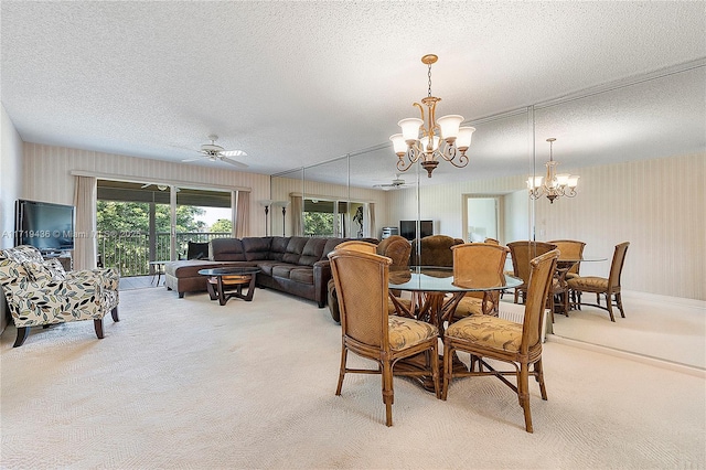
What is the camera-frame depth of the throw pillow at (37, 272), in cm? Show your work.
Edge pixels: (22, 263), (52, 279)
Real size parallel to the image plane ~ 30.8 cm
Size in pixels = sqrt((52 - 22)**2 + (279 - 263)**2) = 34 px
Focal length ~ 320 px
Depth = focal length * real size / size in pixels = 320 * 30.8 / 34 = 289.9 cm
